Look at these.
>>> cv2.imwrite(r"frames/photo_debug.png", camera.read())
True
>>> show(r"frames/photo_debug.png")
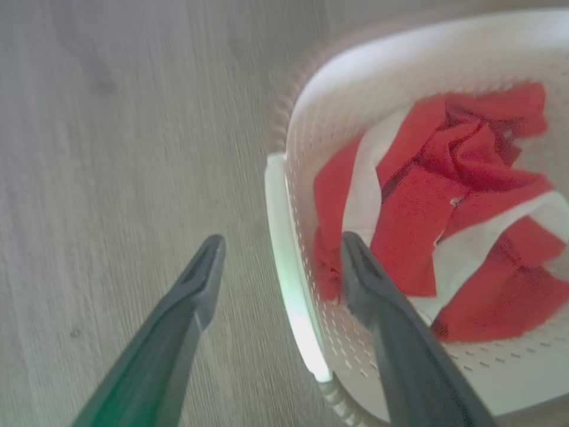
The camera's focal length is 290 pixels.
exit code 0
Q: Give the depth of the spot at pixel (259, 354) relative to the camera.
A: Its depth is about 296 mm.
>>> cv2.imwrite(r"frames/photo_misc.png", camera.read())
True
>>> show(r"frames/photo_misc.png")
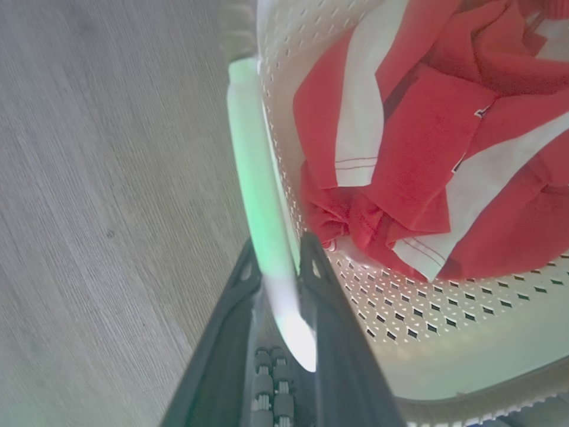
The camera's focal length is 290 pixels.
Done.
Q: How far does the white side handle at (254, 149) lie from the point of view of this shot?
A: The depth is 82 mm.
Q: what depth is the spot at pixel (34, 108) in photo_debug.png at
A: That's 289 mm.
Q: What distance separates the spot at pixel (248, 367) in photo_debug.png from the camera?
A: Somewhere near 296 mm.
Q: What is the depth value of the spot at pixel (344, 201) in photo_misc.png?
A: Looks like 196 mm.
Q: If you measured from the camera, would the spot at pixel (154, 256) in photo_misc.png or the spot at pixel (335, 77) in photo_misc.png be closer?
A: The spot at pixel (335, 77) in photo_misc.png is in front.
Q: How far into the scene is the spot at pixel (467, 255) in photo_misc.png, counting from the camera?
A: It's 191 mm away.
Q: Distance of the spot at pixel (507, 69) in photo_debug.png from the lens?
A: The depth is 218 mm.
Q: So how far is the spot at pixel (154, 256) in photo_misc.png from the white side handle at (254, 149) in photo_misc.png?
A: Roughly 353 mm in a straight line.
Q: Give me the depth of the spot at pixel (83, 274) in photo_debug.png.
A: That's 288 mm.
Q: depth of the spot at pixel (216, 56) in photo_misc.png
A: About 347 mm.
